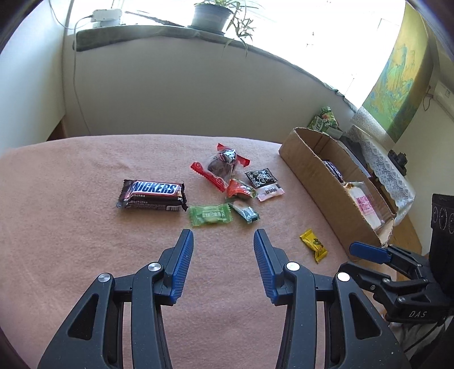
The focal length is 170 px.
Which horizontal direction in the camera image points from the yellow packet at (308, 237) toward the green snack packet at (201, 215): left or right?
left
Turn the picture upside down. Is the yellow packet at (308, 237) now to the right or left of the green snack packet at (201, 215)?
left
If you push the cardboard box at (305, 148) toward the centre of the photo, on which side of it are you, left or right?
right
Laying a cloth over one half of the frame, left or right, which half leaves the part of the cardboard box at (305, 148) covered?
right
